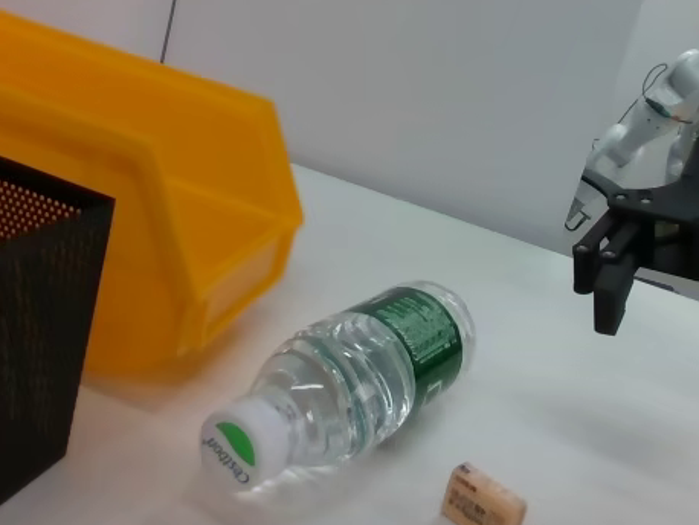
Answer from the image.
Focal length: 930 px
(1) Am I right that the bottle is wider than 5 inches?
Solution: No
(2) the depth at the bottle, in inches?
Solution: 15.6
